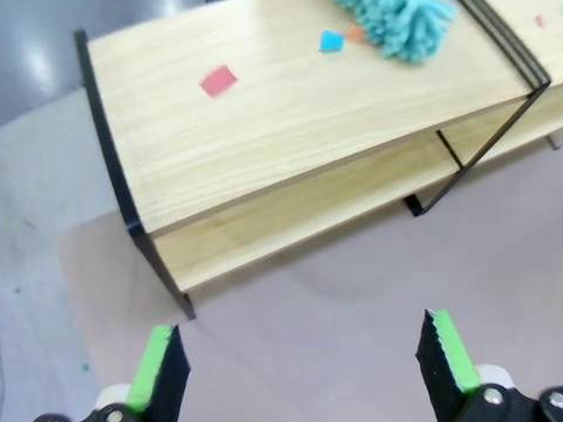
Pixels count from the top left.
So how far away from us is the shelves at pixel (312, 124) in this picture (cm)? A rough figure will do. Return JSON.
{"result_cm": 32}
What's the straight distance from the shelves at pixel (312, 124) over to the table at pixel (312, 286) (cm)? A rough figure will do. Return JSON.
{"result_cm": 35}
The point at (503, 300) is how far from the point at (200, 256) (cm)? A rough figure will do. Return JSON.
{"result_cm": 51}
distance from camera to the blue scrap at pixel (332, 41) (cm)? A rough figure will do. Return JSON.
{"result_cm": 35}
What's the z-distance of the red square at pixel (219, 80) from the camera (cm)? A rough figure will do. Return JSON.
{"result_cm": 33}
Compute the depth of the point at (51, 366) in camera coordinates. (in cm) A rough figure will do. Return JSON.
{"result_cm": 123}
